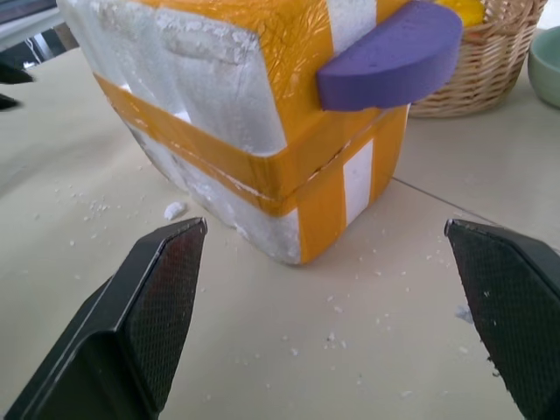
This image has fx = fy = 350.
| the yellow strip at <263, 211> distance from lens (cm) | 22.2 |
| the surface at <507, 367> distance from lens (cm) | 7.3 |
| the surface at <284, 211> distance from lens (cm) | 21.4 |
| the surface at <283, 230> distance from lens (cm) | 23.4 |
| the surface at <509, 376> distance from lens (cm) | 7.2 |
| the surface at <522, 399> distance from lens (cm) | 6.8 |
